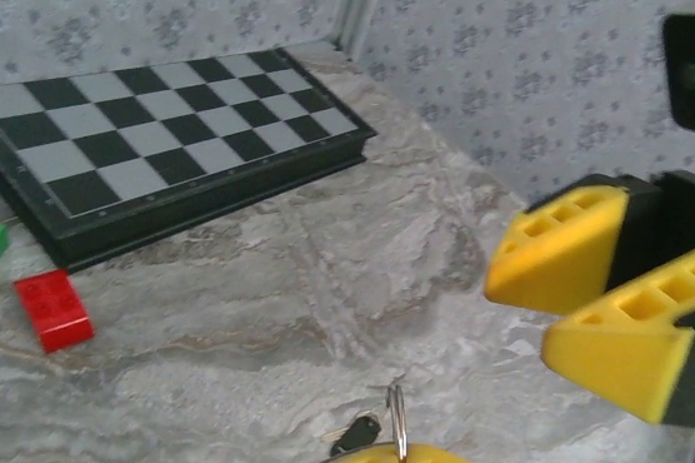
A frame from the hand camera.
Question: In a selfie-style mirrored version of this photo, is the chessboard at (110,162) on the right side?
Answer: Yes

Question: Which vertical rule-of-thirds line is the red block at (50,299) nearer to: left or right?
Answer: Left

